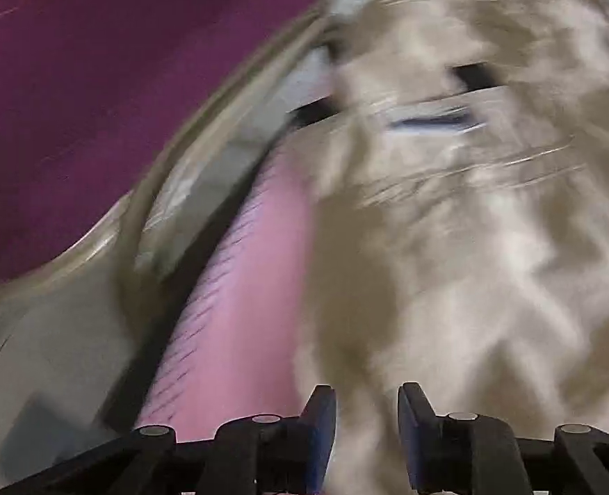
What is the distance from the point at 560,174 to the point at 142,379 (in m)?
0.26

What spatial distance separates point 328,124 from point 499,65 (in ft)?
0.49

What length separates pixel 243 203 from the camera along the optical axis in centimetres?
29.4

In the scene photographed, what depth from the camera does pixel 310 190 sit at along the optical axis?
11.20 inches

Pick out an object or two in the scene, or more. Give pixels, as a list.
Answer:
- maroon chair (37, 76)

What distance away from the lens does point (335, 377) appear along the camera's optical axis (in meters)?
0.21

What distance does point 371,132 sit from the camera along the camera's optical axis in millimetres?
313

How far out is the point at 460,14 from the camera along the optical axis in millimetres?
405

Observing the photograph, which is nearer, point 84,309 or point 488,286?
point 488,286

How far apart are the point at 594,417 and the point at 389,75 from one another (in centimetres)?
26.1

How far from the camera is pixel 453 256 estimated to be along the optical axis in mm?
253

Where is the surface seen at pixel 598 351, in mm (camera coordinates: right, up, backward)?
(140, -49, -217)

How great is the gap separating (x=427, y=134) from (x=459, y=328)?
136 mm

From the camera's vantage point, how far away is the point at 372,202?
277mm

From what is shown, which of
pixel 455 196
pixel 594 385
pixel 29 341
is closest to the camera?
pixel 594 385

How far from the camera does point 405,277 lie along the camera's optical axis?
24.6 centimetres

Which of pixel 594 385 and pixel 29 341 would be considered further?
pixel 29 341

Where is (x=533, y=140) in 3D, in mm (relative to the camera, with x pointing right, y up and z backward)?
(145, 70, -306)
